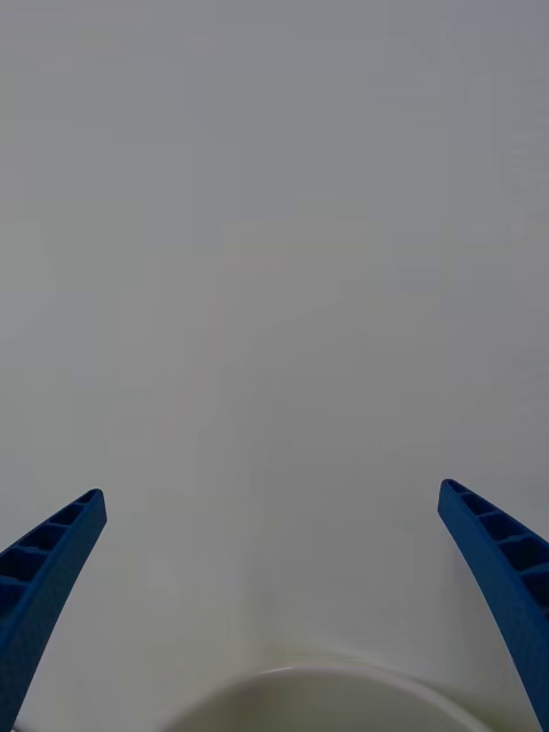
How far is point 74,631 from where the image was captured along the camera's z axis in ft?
0.952

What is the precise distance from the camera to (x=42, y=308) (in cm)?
26.4

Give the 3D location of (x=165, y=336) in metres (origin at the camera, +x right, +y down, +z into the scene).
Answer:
(-0.056, -0.016, 0.233)

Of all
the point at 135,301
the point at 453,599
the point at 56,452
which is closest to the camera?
the point at 453,599

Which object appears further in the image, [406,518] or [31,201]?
[31,201]

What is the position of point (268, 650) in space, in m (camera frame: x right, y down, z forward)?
(-0.002, 0.148, 0.233)

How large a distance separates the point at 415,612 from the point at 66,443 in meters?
0.212

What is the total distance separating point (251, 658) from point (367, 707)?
0.063m

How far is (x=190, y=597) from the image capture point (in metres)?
0.249

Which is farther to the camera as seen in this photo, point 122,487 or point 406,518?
point 122,487

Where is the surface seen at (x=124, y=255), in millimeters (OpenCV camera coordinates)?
(-79, -59, 237)

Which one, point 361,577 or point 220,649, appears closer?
point 361,577

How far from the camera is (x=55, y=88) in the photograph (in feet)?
0.808

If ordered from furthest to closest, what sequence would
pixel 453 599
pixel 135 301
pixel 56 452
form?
pixel 56 452 > pixel 135 301 > pixel 453 599

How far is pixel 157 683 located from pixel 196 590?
0.076m

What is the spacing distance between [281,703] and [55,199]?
29.7 cm

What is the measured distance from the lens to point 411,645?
7.80 inches

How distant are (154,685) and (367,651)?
0.144 m

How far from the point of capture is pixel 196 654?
25.4cm

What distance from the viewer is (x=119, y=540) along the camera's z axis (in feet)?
0.863

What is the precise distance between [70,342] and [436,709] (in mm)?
259

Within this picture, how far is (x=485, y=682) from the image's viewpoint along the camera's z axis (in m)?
0.188

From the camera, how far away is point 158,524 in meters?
0.248
